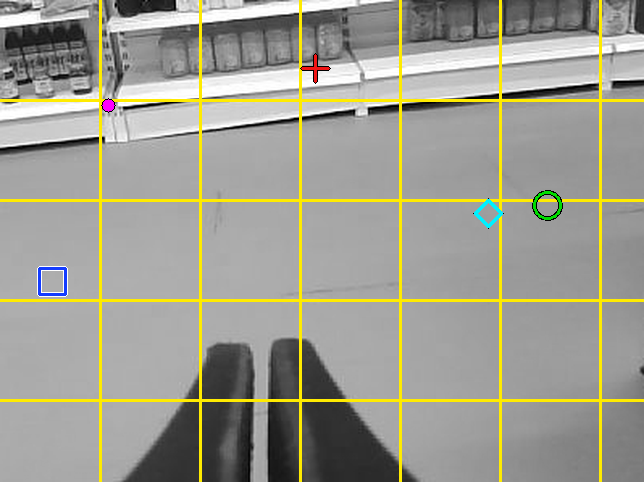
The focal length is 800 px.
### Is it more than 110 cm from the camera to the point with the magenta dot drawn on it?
Yes.

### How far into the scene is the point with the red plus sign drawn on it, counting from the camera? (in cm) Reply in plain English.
From the viewpoint of this photo, the point with the red plus sign drawn on it is 299 cm away.

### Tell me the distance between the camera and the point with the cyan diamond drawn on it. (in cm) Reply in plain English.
The point with the cyan diamond drawn on it is at a depth of 223 cm.

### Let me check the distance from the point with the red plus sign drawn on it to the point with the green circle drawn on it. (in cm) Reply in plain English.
In the real scene, the point with the red plus sign drawn on it and the point with the green circle drawn on it are separated by 112 cm, point to point.

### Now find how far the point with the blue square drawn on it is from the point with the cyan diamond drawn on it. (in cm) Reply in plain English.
A straight line from the point with the cyan diamond drawn on it to the point with the blue square drawn on it would be 118 cm long.

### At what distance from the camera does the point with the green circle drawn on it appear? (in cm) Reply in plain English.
In this image, the depth of the point with the green circle drawn on it is roughly 225 cm.

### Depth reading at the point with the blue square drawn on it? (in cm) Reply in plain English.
The distance from the camera to the point with the blue square drawn on it is 203 cm.

